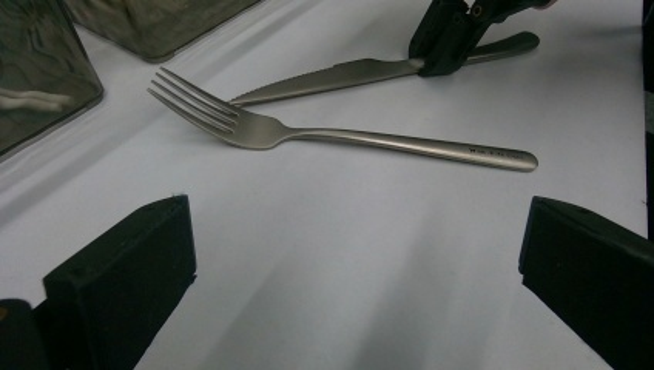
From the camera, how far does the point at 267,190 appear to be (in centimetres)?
15.3

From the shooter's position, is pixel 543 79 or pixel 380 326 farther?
pixel 543 79

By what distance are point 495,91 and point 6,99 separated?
25.5cm

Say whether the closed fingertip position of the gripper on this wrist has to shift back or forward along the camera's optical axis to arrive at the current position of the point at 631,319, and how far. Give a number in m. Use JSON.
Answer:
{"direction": "back", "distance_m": 0.059}

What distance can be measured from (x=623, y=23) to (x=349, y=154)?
0.297 metres

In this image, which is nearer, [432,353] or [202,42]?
[432,353]

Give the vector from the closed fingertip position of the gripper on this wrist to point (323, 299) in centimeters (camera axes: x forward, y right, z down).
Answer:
(1.3, -1.1, 3.6)

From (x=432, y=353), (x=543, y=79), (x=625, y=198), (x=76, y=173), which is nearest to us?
(x=432, y=353)

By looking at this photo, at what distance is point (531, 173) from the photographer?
0.580ft

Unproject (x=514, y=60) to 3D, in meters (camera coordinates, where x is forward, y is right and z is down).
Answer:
(0.239, 0.134, -0.090)

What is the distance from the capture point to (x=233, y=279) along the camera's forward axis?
0.128m

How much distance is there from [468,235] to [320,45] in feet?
0.508

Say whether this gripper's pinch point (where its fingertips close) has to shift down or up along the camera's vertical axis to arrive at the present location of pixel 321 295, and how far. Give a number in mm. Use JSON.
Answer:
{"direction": "down", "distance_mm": 34}

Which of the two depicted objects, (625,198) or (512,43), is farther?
(512,43)

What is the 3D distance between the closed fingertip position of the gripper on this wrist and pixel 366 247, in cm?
3.4

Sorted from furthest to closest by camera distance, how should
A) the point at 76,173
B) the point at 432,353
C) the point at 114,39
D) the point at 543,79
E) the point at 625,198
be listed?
1. the point at 543,79
2. the point at 114,39
3. the point at 625,198
4. the point at 76,173
5. the point at 432,353

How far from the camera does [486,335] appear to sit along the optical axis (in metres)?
0.125

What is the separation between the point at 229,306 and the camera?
12.2cm

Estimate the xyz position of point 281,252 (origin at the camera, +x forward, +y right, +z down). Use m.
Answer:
(0.136, -0.019, 0.027)

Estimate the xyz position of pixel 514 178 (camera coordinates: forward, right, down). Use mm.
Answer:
(173, 97, -4)

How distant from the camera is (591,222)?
0.209 feet

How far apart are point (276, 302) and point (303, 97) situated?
11.6cm

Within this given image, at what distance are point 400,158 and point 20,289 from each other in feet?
0.538

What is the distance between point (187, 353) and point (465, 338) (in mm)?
99

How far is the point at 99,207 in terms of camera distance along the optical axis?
0.456ft

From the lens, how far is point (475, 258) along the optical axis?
0.144 metres

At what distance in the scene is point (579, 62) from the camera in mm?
245
